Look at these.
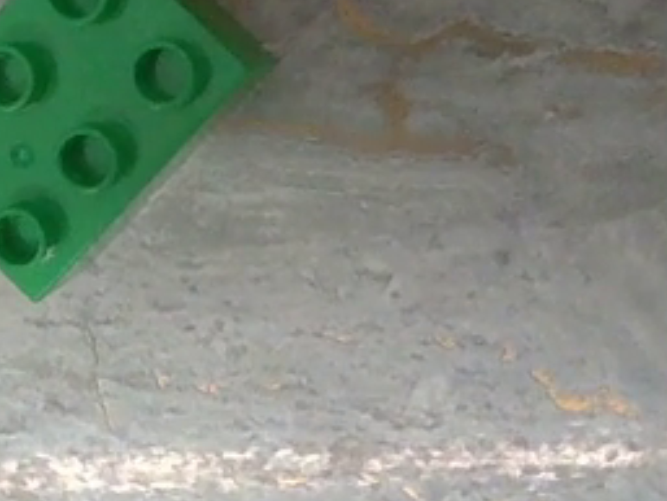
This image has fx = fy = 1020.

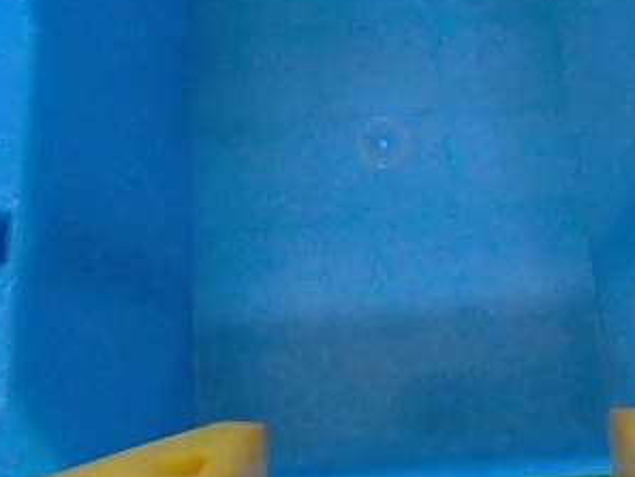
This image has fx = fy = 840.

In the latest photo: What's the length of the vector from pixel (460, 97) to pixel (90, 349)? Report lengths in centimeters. Looks like 14.1 cm.
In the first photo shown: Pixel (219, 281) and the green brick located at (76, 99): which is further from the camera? Probably pixel (219, 281).
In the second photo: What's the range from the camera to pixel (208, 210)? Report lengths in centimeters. About 27.6 cm.
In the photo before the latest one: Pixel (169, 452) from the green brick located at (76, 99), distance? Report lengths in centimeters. I get 6.5 cm.
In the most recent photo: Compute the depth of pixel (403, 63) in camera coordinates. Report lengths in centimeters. 27.6 cm from the camera.
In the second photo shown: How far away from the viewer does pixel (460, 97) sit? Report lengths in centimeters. 27.1 cm.
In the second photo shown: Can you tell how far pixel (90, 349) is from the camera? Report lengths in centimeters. About 19.8 cm.
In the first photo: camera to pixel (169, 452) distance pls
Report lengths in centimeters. 17.1 cm, roughly.
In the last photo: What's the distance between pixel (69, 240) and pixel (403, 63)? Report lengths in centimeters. About 13.2 cm.
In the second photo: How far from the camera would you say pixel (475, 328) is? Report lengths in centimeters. Roughly 25.7 cm.
